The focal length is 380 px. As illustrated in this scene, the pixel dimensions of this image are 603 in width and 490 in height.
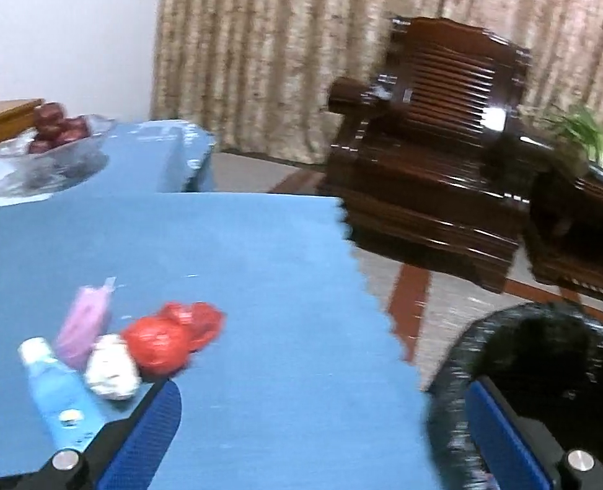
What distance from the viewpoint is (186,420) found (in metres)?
0.261

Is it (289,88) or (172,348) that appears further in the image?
(289,88)

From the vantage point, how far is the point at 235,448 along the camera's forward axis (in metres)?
0.246

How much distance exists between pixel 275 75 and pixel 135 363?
2178 millimetres

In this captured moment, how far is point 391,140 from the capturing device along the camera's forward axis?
1721mm

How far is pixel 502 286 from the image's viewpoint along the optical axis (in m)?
1.298

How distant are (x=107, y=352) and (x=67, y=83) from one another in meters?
2.075

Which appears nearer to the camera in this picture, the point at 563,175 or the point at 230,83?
the point at 563,175

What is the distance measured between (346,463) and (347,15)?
219.5 cm

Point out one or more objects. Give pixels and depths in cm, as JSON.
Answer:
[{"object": "blue table", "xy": [259, 310], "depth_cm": 38.1}, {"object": "blue tube", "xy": [58, 399], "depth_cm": 24.8}, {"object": "fruit bowl", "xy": [55, 139], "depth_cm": 60.8}, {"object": "pink wrapper", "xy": [86, 325], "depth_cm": 29.6}, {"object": "white wad", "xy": [112, 370], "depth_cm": 26.5}, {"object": "red bag", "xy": [170, 337], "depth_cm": 29.2}]

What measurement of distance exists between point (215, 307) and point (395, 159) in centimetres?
122.3

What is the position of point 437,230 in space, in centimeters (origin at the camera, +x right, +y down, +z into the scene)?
(49.1, -6.0, 132.6)

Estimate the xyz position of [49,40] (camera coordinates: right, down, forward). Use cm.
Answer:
(-131.4, -109.7, 144.9)

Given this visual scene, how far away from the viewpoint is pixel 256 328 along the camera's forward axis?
1.176 feet

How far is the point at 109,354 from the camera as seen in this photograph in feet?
0.899

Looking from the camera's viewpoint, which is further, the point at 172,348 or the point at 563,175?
the point at 563,175

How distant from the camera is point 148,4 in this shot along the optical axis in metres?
2.016

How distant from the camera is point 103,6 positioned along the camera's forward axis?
5.532ft
